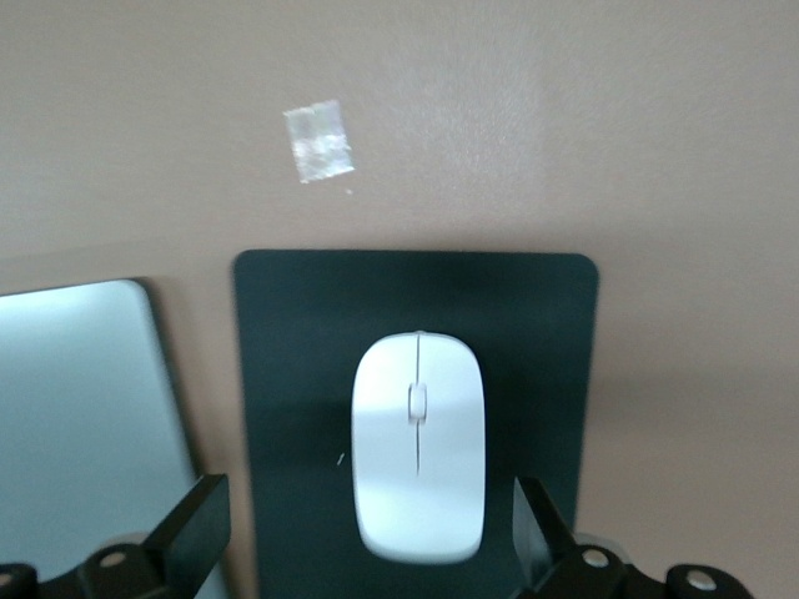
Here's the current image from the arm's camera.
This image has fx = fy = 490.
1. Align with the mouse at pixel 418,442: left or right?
right
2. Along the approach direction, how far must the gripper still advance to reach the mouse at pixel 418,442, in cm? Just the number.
5.5
